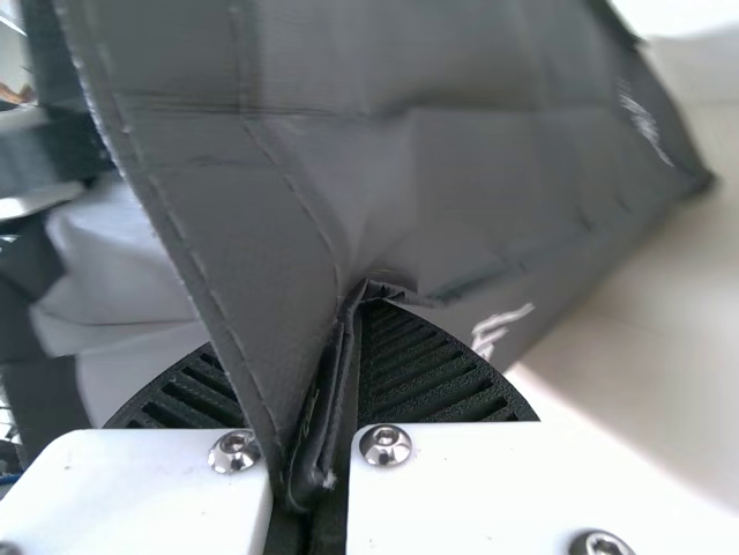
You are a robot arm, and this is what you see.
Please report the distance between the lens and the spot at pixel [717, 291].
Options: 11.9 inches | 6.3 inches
11.9 inches

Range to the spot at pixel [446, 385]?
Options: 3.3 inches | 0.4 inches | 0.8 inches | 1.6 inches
3.3 inches

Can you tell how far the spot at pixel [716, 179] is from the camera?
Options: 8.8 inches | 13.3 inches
13.3 inches

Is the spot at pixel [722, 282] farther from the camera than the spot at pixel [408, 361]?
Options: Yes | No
Yes

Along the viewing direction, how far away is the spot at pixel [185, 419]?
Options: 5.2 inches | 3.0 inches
3.0 inches

